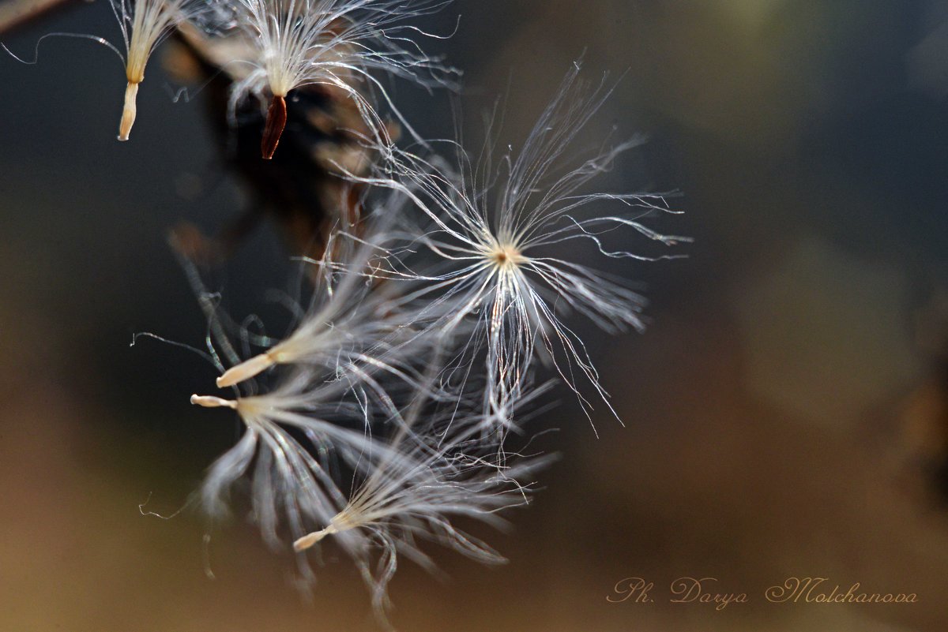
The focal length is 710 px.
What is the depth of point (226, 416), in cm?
3.1
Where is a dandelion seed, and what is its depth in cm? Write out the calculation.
Pixel: (520, 243)
Endpoints: (517, 397), (577, 65)
Span in pixels = sqrt((577 - 517)^2 + (397 - 65)^2) = 337 px
Real span ≈ 1.5 cm
Distance from the camera = focal length * real span / span in pixels = 710 * 1.5 / 337 = 3.2 cm
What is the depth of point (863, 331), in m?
0.03
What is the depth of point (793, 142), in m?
0.03
